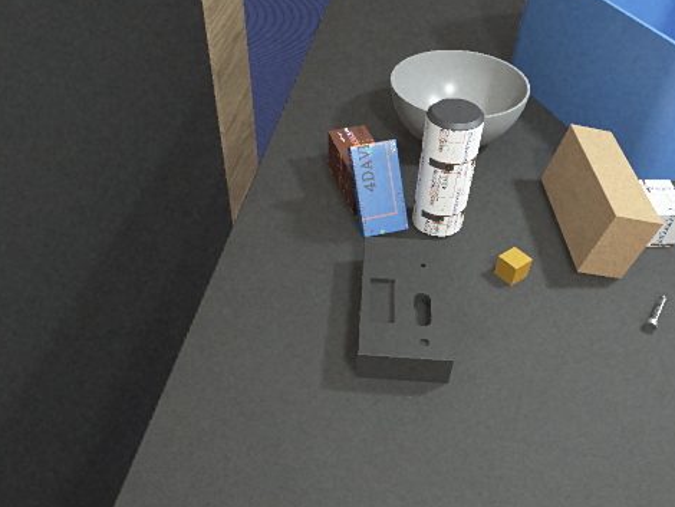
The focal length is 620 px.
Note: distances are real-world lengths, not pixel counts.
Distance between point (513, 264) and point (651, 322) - 13.1 cm
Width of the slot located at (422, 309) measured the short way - 1.5 cm
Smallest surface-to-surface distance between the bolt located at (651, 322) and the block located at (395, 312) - 18.1 cm
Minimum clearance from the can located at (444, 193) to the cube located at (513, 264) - 6.3 cm
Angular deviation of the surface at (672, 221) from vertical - 2 deg
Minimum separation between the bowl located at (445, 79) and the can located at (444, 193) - 7.1 cm
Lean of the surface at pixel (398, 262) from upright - 90 deg
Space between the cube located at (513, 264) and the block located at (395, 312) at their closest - 5.3 cm
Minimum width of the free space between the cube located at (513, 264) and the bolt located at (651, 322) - 11.3 cm
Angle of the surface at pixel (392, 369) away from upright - 0 deg
